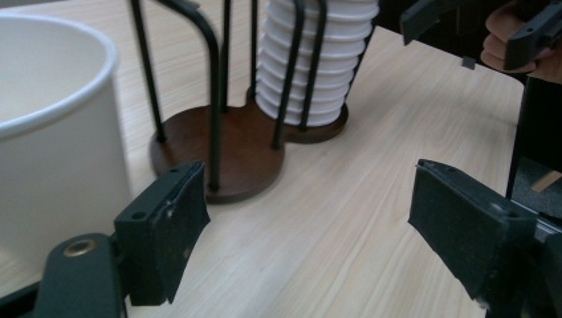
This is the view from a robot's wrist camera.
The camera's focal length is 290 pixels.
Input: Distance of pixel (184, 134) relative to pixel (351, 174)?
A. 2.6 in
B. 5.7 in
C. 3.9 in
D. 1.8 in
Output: B
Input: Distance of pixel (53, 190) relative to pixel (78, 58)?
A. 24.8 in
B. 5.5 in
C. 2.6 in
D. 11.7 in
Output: C
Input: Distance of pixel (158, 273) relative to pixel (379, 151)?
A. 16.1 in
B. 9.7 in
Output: B
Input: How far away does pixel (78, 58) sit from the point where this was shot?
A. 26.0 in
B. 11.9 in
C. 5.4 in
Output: C
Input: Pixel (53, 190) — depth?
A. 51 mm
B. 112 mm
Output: B
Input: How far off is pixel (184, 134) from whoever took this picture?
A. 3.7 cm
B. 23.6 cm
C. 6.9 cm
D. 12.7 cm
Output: B
